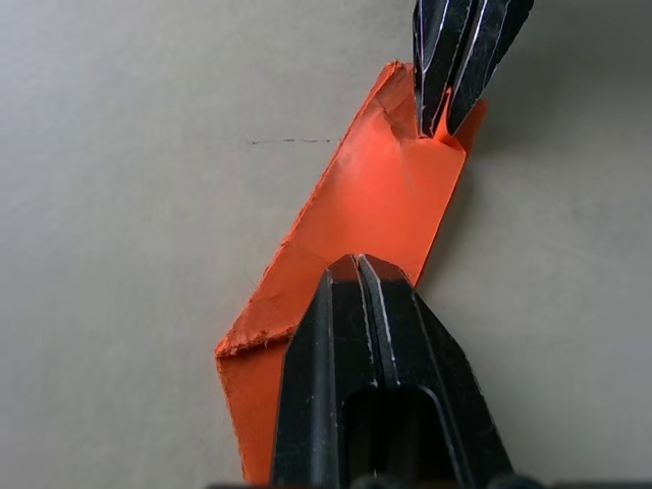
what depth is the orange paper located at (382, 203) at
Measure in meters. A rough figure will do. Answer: I'd estimate 0.11m.
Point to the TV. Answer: I can't see the TV here.
